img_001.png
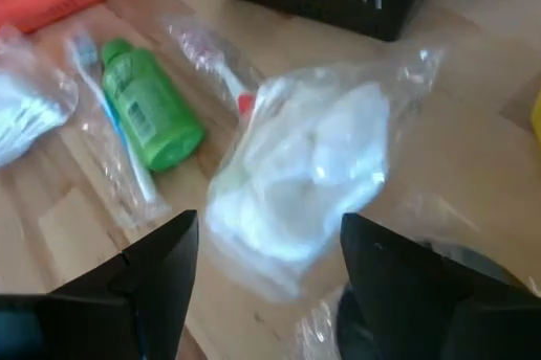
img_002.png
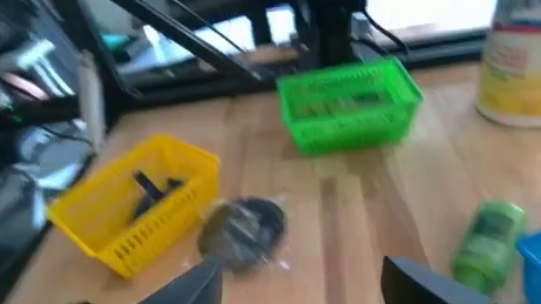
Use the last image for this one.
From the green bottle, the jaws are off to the left as seen in the photo.
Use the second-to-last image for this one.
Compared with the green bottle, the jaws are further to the right in the image.
